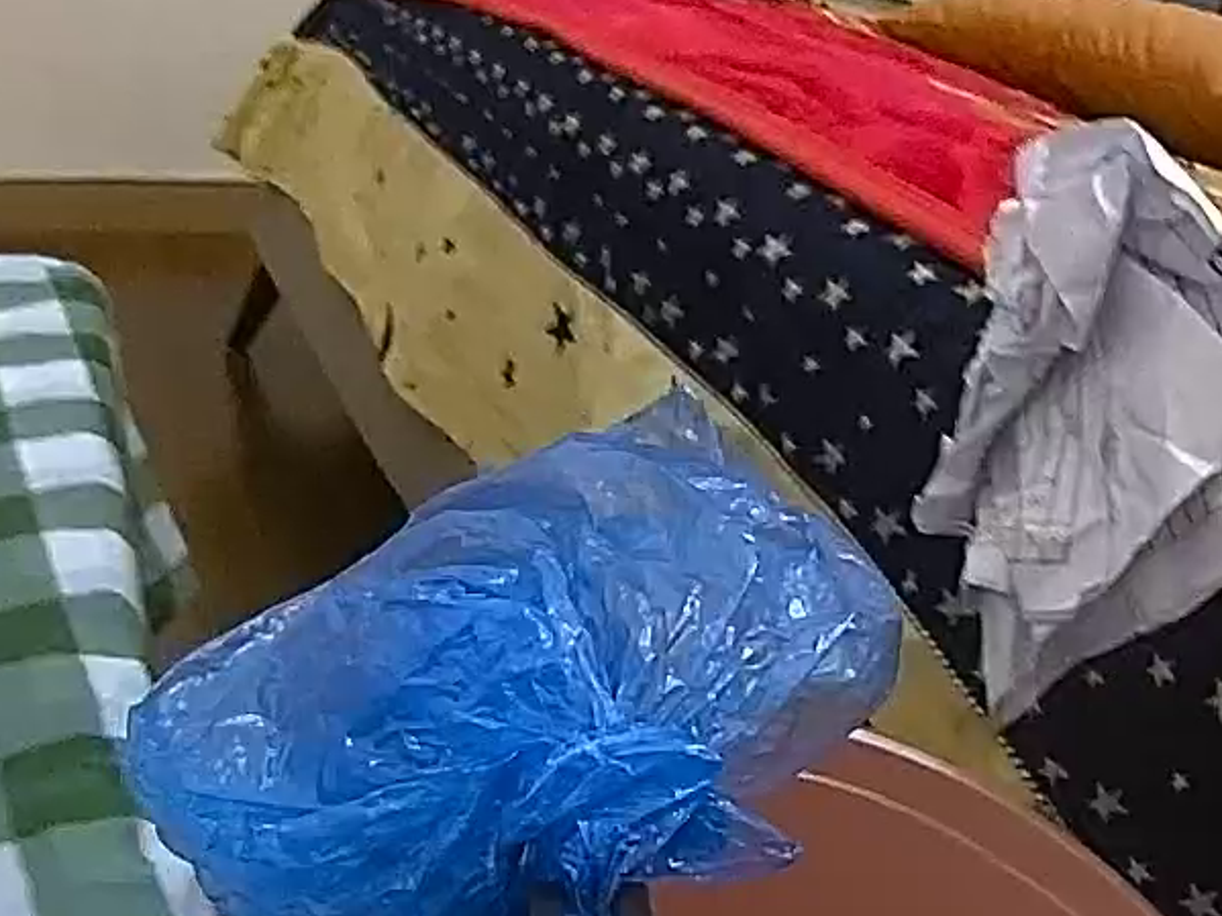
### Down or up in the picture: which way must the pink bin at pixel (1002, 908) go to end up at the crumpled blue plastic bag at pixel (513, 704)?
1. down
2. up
2

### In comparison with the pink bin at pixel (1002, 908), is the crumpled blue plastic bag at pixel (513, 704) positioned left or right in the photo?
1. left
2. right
1

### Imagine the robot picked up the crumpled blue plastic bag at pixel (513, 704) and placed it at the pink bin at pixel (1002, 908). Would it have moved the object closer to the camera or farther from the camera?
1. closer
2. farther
2

